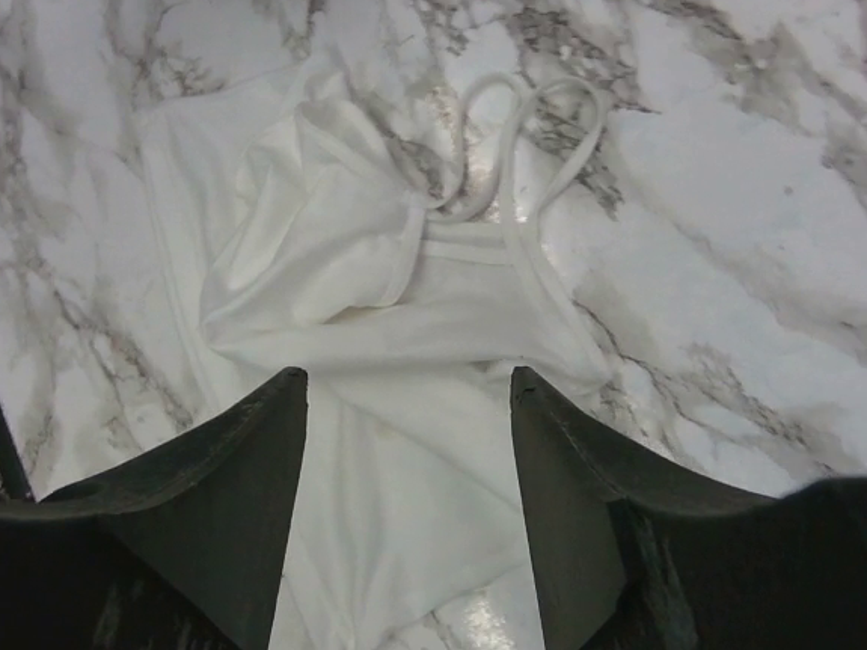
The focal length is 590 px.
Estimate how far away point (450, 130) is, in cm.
31.9
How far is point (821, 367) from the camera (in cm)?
27.2
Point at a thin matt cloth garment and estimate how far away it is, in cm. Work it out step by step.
Pixel: (311, 258)
Edge pixels: (359, 109), (497, 576)
Apparent size = √((497 − 359)² + (576 − 109)²) = 487 px
Real size ≈ 25.0 cm
Depth = focal length × real size / apparent size = 590 × 25.0 / 487 = 30.3 cm
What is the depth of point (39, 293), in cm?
36.8
